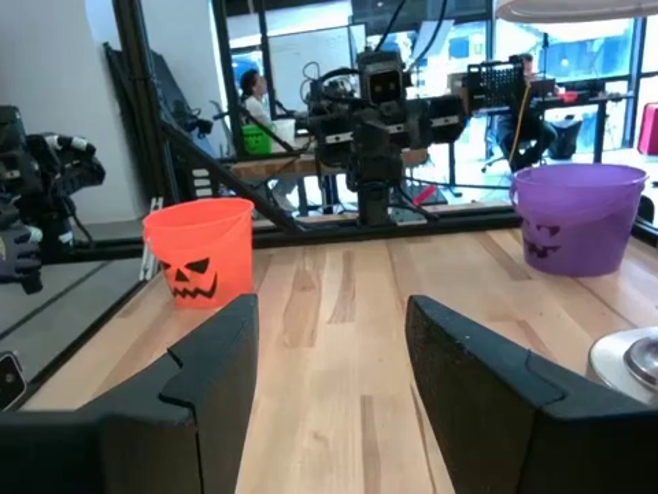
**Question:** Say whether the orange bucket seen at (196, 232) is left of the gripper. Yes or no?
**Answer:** Yes.

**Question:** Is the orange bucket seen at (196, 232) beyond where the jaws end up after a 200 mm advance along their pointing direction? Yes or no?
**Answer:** Yes.

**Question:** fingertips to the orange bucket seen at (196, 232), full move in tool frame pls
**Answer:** 137 mm left, 118 mm down, 409 mm forward.

